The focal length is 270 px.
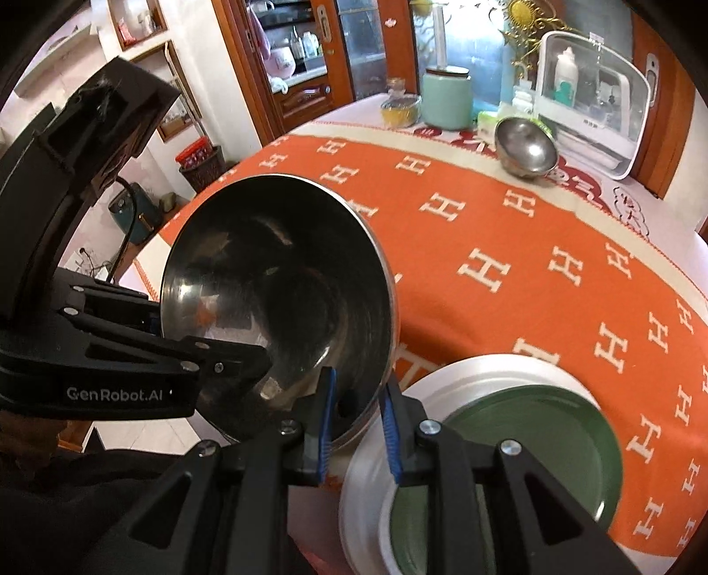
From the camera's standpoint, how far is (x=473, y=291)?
24.6cm

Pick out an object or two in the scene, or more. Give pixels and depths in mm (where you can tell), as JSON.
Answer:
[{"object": "small bowl", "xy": [527, 146], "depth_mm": 309}, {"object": "white plate", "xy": [487, 367], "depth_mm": 188}, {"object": "pale green jar", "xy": [445, 102], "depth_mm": 398}, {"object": "white box", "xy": [593, 102]}, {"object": "green plate", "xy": [531, 425], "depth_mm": 142}]

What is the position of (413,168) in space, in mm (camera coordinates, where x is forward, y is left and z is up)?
(374, -91, 211)

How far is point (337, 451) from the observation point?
0.19 meters

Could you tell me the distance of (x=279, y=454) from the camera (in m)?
0.07

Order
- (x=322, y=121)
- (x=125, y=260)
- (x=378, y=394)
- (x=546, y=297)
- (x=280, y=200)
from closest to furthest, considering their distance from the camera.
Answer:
(x=378, y=394), (x=280, y=200), (x=546, y=297), (x=322, y=121), (x=125, y=260)

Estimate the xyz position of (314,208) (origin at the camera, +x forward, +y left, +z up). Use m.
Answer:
(0.123, 0.019, 0.046)

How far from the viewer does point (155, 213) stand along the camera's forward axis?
1098 mm

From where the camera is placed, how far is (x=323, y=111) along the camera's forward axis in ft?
4.44

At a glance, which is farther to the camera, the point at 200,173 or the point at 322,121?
the point at 200,173

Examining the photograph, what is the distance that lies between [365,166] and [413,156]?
0.08 metres

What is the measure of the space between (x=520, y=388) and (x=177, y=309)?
0.738 feet

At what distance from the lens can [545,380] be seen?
172 millimetres

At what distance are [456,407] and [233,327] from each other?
0.16 metres

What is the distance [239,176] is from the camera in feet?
1.49

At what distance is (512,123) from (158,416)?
508 millimetres

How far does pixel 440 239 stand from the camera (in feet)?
0.94

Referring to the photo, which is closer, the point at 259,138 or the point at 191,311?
the point at 191,311
